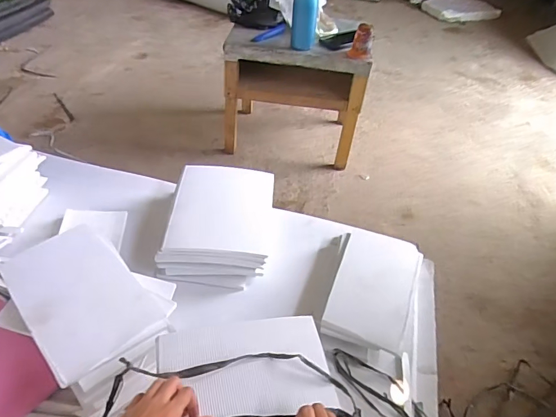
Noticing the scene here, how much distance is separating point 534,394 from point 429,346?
0.24m

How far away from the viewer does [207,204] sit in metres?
0.97

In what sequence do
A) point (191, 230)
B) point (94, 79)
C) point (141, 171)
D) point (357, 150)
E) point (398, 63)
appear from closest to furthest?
point (191, 230)
point (141, 171)
point (357, 150)
point (94, 79)
point (398, 63)

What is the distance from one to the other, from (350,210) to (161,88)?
0.98 metres

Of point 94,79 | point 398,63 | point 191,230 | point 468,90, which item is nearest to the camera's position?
point 191,230

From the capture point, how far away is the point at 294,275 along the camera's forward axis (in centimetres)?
93.6

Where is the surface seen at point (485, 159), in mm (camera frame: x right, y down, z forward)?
(758, -178, 1509)

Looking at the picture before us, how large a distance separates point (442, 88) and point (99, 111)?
1467mm

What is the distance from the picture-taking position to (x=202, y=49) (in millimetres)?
2055

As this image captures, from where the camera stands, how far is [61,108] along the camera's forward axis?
1531mm

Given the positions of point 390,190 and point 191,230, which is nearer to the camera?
point 191,230

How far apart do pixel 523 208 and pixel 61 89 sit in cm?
172.9

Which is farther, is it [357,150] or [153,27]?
[153,27]

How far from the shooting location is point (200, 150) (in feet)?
4.63

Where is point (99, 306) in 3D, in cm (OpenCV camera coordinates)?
(-29.9, 16.3, 69.1)

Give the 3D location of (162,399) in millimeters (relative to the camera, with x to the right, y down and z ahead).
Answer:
(-129, 214, 463)

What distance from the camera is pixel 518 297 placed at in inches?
40.97

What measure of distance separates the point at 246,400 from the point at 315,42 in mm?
996

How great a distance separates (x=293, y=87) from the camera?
4.074 ft

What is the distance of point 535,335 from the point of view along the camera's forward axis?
98.0 cm

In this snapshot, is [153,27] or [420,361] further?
[153,27]

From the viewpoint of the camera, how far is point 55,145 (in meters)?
1.37

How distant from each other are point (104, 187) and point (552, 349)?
3.904ft
